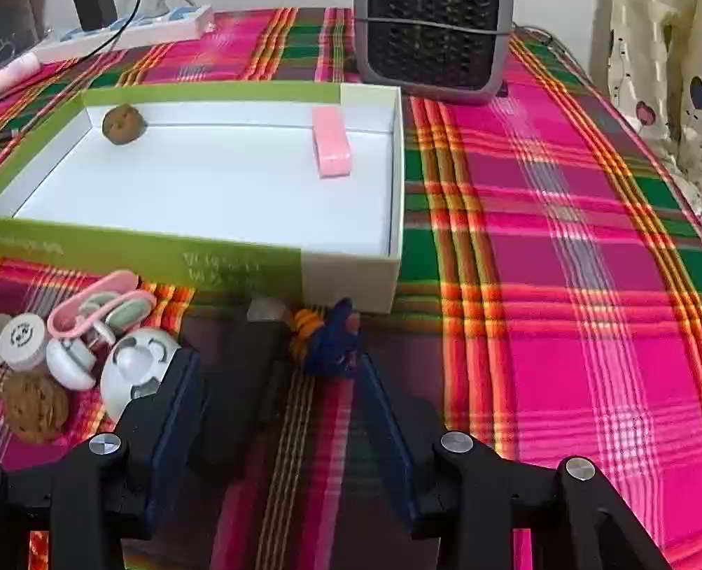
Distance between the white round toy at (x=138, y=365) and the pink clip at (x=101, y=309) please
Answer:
39 mm
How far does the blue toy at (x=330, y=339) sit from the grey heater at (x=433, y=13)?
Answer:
236 mm
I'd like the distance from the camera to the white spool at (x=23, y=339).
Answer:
144 mm
